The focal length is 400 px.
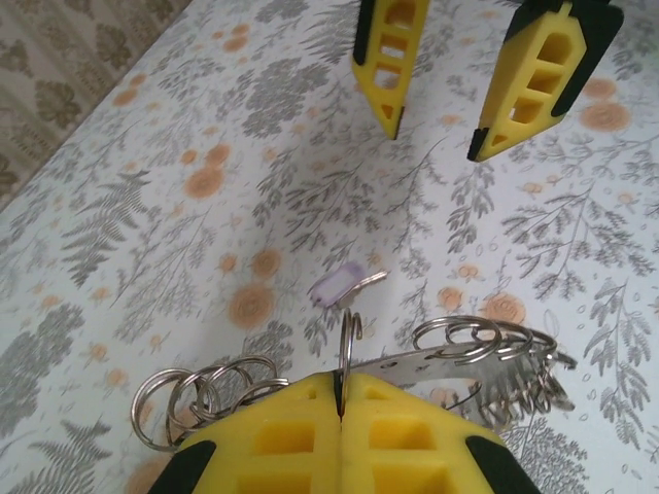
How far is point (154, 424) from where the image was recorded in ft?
0.988

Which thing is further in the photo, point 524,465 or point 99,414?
point 99,414

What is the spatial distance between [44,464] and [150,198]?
26.5 cm

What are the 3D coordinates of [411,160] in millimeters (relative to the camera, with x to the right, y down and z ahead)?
(76, -85, 388)

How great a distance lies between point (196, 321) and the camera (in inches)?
13.54

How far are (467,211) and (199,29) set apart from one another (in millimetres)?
566

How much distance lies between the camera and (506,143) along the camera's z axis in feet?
0.556

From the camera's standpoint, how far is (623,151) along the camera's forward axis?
13.29 inches

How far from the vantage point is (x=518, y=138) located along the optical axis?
0.548ft

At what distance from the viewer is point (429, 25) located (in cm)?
50.8

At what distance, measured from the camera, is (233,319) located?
0.337m

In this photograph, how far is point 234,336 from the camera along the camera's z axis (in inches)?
12.90

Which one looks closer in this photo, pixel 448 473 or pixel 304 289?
pixel 448 473

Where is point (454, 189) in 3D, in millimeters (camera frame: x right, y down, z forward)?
(108, -51, 357)

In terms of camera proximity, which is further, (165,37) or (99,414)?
(165,37)

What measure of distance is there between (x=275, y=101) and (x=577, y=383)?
426 mm

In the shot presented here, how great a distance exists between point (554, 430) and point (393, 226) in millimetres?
188

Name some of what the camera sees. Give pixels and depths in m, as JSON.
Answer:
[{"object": "lilac key", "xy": [337, 285], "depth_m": 0.329}]
